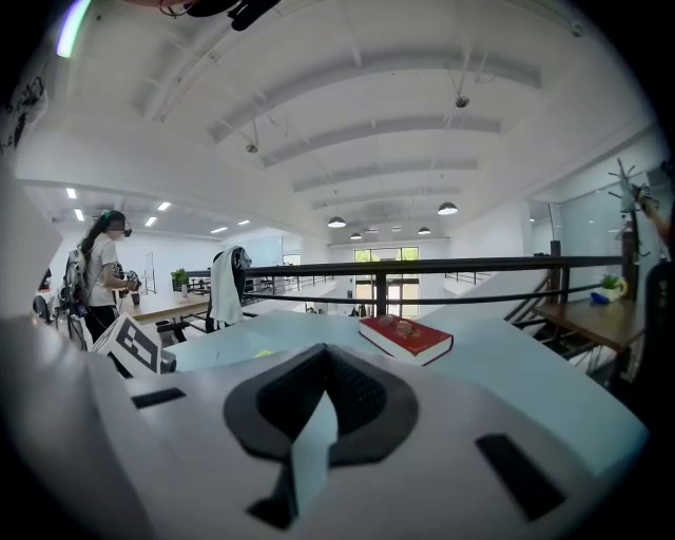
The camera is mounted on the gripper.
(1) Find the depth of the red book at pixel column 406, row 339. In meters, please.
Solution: 0.397 m
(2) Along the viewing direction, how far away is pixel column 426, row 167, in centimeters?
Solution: 347.9 cm
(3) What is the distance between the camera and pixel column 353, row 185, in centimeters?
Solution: 455.4 cm
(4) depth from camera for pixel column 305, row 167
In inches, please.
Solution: 151.8 in
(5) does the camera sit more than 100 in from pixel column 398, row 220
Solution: Yes
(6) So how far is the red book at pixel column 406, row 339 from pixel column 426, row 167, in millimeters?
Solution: 4871 mm
